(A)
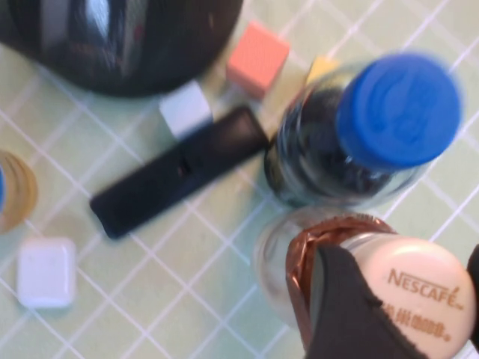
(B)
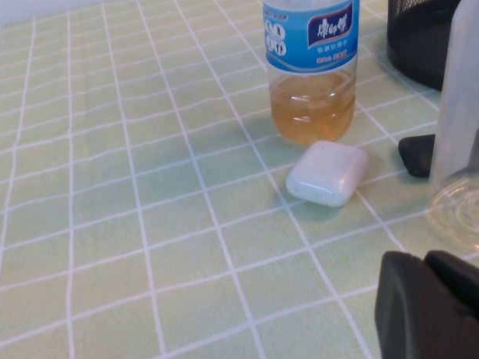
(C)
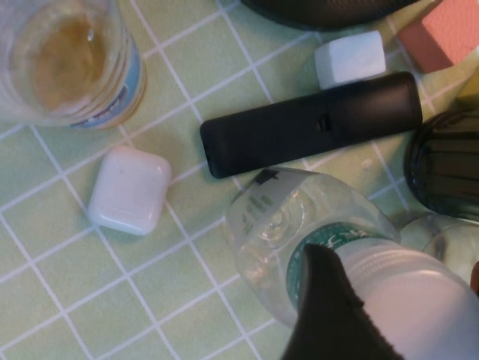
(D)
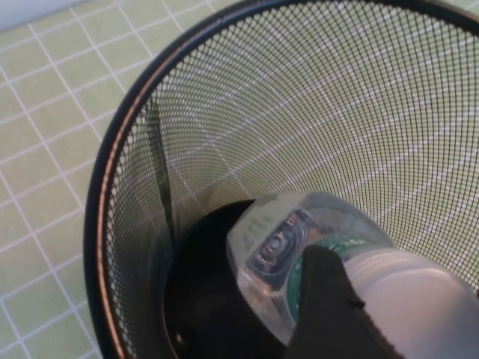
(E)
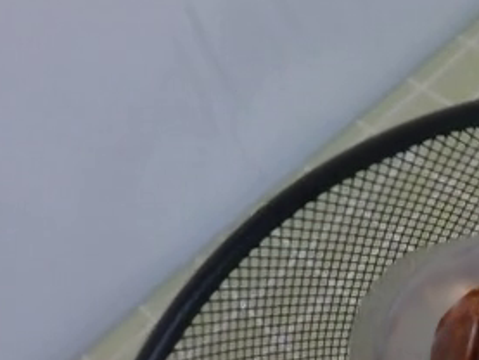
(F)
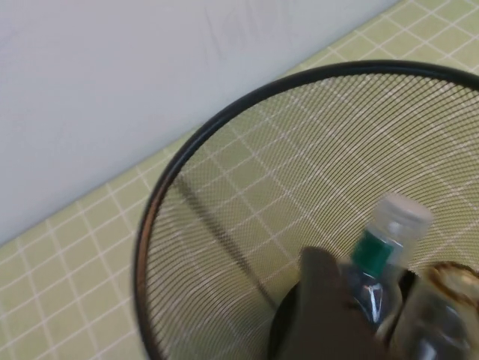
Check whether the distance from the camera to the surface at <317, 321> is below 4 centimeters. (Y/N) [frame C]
N
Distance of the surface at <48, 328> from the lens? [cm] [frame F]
The camera sees the surface at <48, 328> at a depth of 56.7 centimeters.
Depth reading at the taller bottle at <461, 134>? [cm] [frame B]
The distance from the camera to the taller bottle at <461, 134> is 26.4 centimeters.
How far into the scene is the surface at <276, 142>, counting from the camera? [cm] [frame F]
The camera's distance to the surface at <276, 142> comes out to 62.7 centimeters.
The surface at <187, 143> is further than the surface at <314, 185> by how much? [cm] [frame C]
The surface at <187, 143> is farther from the camera than the surface at <314, 185> by 11.6 centimeters.
